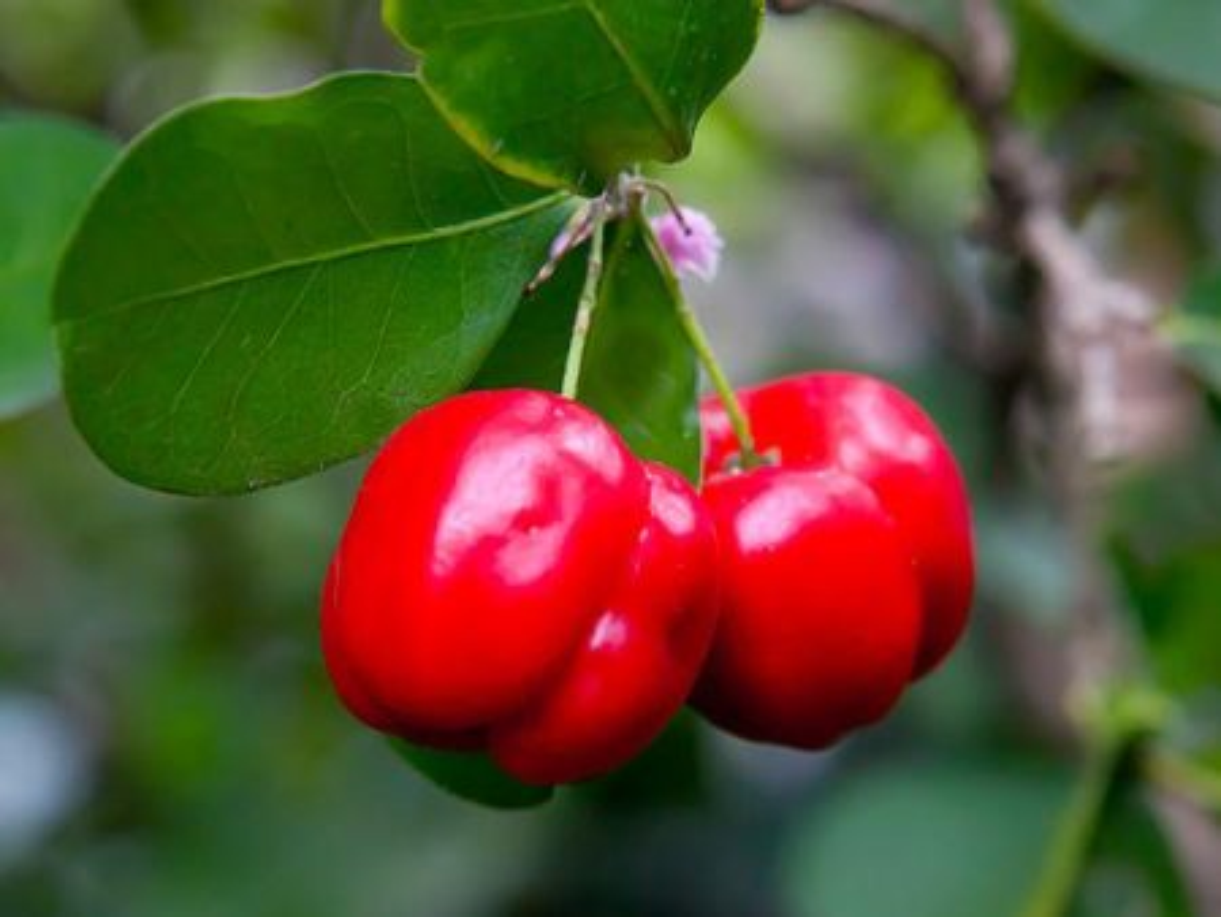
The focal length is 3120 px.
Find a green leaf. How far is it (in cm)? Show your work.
Position in the image: (288, 280)
Edge pixels: (66, 389), (506, 177)
Size in the image = sqrt((506 - 66)^2 + (389 - 177)^2) = 488 px
Actual size ≈ 2.9 cm
Distance from the camera = focal length * actual size / size in the image = 3120 * 2.9 / 488 = 18.5 cm
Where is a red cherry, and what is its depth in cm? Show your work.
Position in the image: (519, 587)
Edge pixels: (354, 514), (695, 668)
Size in the image = sqrt((695 - 354)^2 + (668 - 514)^2) = 374 px
Actual size ≈ 2.2 cm
Distance from the camera = focal length * actual size / size in the image = 3120 * 2.2 / 374 = 18.4 cm
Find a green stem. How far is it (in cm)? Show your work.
Position in the image: (584, 313)
Edge pixels: (568, 397), (603, 218)
Size in the image = sqrt((603 - 568)^2 + (397 - 218)^2) = 182 px
Actual size ≈ 1.1 cm
Distance from the camera = focal length * actual size / size in the image = 3120 * 1.1 / 182 = 18.9 cm
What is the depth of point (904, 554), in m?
0.197
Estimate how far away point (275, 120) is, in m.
0.184
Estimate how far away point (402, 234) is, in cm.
19.1
